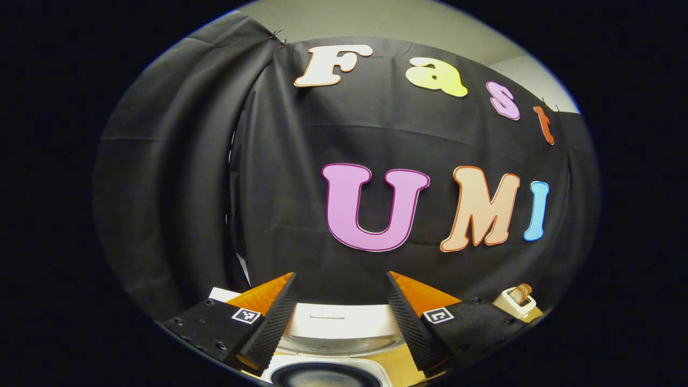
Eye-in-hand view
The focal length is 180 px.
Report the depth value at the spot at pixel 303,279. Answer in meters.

0.50

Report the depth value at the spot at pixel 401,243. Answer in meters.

0.46

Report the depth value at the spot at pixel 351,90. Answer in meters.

0.45

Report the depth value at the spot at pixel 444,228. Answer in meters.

0.43

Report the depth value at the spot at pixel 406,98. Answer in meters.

0.42

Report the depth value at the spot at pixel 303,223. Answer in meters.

0.50

